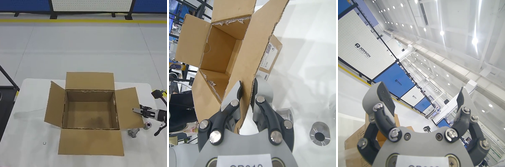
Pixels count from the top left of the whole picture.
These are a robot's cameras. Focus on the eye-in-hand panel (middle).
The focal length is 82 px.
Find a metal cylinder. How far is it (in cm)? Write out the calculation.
Location: (320, 133)
Endpoints: (309, 133), (329, 133)
Apparent size = 329 - 309 = 20 px
Physical size ≈ 3.9 cm
Depth = focal length * physical size / apparent size = 82 * 3.9 / 20 = 16.0 cm
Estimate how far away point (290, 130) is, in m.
0.066
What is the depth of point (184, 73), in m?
0.785
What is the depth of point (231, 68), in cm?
51.6
